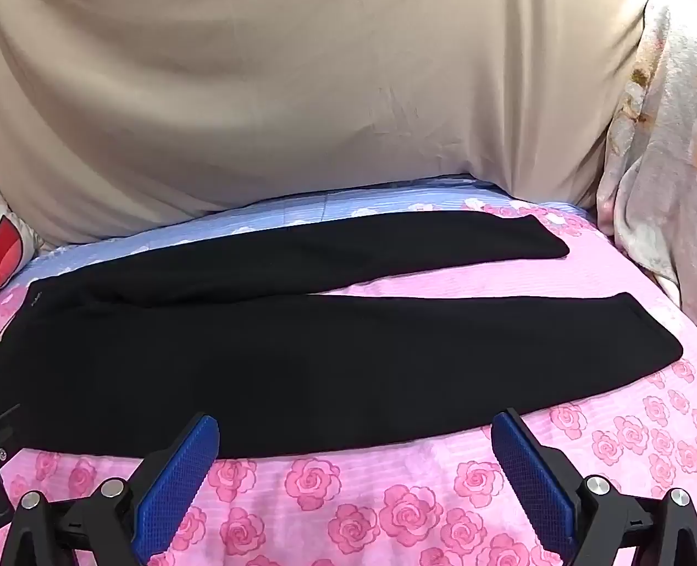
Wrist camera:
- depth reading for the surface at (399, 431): 9 inches
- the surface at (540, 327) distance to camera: 12 inches
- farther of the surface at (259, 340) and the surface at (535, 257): the surface at (535, 257)
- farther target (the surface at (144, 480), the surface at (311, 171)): the surface at (311, 171)
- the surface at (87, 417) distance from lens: 9 inches
